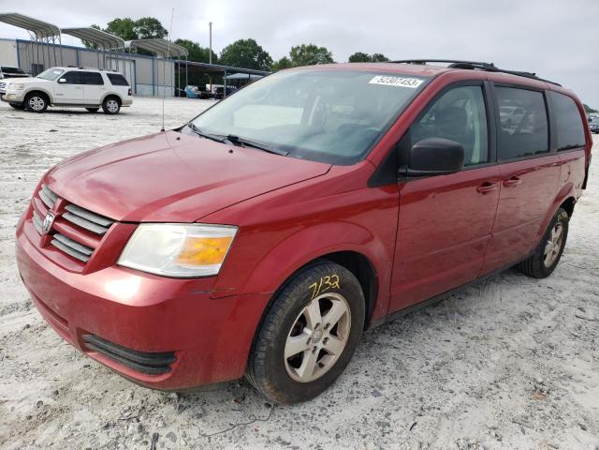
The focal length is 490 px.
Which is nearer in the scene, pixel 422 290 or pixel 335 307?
pixel 335 307

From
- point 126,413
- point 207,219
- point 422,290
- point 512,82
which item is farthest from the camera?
point 512,82

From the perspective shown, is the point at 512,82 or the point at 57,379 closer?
the point at 57,379

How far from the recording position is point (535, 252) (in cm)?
436

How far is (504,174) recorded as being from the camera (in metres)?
3.38

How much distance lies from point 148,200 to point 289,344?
36.4 inches

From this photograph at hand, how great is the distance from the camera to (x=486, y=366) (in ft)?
9.94

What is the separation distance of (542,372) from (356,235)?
159cm

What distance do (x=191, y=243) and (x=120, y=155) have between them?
108cm

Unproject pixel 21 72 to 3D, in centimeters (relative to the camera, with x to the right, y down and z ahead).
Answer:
(-1603, -876, 2805)

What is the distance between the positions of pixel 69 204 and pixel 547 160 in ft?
11.6

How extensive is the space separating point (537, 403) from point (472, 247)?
1.03 metres

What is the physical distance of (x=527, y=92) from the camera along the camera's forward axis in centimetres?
386

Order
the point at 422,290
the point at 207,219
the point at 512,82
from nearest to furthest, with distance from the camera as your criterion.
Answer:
1. the point at 207,219
2. the point at 422,290
3. the point at 512,82

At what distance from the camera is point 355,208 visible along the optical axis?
243 centimetres

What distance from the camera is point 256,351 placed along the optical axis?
219 cm

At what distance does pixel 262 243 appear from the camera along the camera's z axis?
207 cm

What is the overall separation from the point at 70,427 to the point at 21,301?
4.76 ft

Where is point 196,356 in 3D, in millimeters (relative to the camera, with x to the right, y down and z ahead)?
(-426, 541, 2004)

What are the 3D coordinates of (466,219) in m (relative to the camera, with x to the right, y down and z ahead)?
(1.07, -0.03, 3.13)

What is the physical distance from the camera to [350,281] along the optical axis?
97.5 inches

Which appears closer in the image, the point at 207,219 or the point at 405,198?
the point at 207,219

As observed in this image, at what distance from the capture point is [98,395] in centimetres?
246
